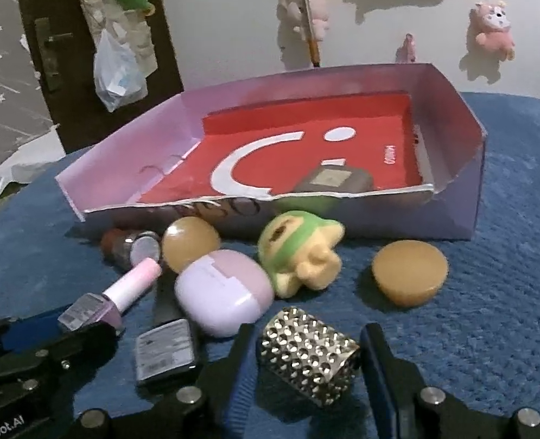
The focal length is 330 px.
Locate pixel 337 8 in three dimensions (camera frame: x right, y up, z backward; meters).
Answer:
(0.246, 0.873, -1.152)

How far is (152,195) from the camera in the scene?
1.045 ft

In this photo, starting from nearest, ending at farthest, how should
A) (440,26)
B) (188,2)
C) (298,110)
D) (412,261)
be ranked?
(412,261) < (298,110) < (440,26) < (188,2)

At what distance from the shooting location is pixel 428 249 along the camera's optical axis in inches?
6.13

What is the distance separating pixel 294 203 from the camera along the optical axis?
0.183m

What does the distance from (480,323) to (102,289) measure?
0.239 meters

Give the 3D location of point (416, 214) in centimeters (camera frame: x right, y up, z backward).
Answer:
(7.9, 0.4, -16.9)

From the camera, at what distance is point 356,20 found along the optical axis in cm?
116.0

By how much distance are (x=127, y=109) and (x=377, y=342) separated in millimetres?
1326

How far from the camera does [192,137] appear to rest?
0.438 meters

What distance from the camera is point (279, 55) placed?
1347 mm

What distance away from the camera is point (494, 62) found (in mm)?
1060

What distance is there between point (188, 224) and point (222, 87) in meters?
0.250

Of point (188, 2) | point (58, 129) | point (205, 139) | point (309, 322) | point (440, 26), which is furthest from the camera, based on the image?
point (188, 2)

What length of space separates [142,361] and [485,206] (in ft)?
0.752

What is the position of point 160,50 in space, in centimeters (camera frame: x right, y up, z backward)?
(-52.0, 78.3, -134.0)

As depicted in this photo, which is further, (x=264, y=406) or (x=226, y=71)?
(x=226, y=71)

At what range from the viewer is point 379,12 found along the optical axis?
1.109 meters

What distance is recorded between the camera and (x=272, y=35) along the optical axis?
4.256 feet

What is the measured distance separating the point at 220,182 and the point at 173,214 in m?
0.099

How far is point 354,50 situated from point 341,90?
42.78 inches

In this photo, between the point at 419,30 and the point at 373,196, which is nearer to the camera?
the point at 373,196

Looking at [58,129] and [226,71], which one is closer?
[58,129]
